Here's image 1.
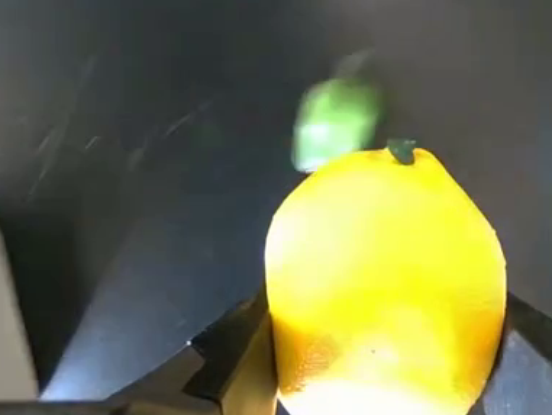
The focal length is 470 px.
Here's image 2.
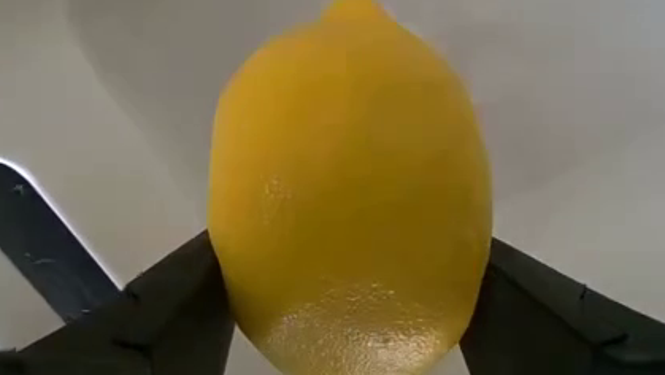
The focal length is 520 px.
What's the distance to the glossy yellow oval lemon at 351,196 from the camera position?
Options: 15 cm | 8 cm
8 cm
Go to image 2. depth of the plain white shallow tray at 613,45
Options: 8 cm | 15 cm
15 cm
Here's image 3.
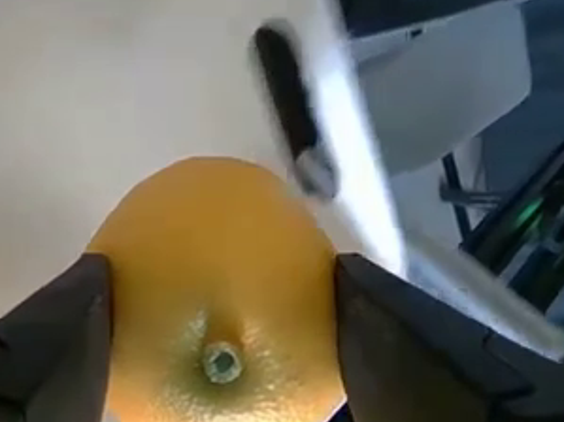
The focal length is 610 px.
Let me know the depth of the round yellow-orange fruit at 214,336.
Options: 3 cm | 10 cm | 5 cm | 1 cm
10 cm
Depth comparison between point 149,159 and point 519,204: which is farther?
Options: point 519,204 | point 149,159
point 519,204
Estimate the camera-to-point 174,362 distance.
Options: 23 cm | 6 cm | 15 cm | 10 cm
10 cm
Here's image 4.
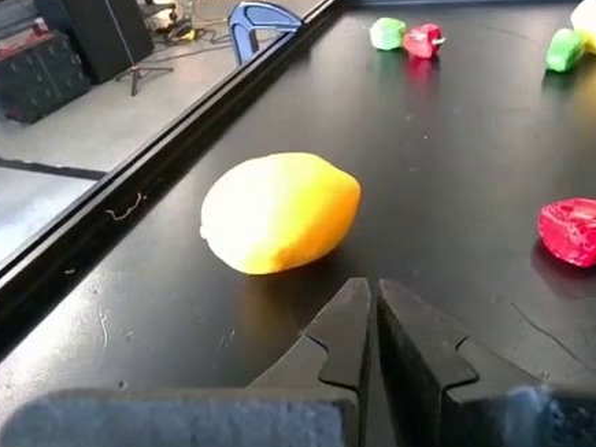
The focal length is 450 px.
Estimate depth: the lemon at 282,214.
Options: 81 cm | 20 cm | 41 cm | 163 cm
20 cm
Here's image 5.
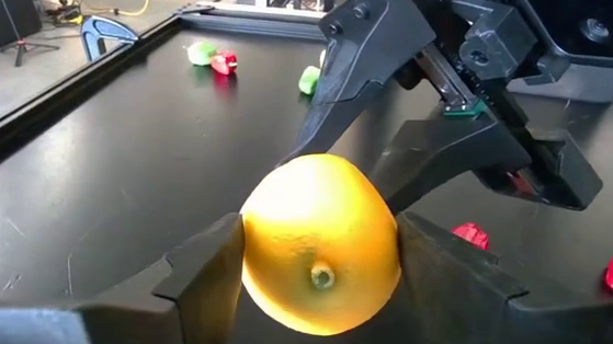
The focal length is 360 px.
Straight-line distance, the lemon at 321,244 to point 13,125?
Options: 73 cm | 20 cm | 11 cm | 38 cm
38 cm
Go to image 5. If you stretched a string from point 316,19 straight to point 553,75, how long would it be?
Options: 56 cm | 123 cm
56 cm
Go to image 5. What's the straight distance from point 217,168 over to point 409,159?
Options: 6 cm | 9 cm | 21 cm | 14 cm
21 cm
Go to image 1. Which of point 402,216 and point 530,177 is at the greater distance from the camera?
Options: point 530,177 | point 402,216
point 530,177
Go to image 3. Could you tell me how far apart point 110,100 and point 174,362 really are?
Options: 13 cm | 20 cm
13 cm
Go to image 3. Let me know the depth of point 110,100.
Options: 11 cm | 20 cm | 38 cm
20 cm
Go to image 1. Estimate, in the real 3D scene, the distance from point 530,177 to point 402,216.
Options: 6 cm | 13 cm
13 cm
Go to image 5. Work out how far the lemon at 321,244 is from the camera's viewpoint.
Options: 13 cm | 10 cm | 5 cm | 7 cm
10 cm
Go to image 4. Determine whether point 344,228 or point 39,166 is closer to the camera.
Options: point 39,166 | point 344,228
point 344,228
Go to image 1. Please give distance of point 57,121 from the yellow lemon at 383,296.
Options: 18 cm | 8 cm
18 cm
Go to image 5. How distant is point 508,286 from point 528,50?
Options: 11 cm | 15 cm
11 cm
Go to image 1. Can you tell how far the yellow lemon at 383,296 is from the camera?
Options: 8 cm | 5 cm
8 cm
